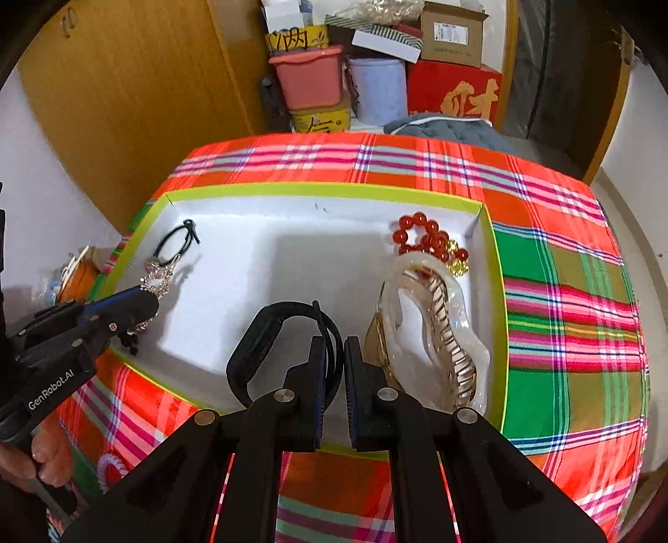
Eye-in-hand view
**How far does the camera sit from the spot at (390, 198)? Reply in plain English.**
From where the picture was taken, the spot at (390, 198) is about 16.5 cm away.

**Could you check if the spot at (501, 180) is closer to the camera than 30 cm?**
Yes.

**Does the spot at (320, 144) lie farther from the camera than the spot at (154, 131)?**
No.

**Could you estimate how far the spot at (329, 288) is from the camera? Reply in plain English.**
The camera is separated from the spot at (329, 288) by 16.2 cm.

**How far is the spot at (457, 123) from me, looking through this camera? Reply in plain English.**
Judging by eye, the spot at (457, 123) is 63.5 cm from the camera.

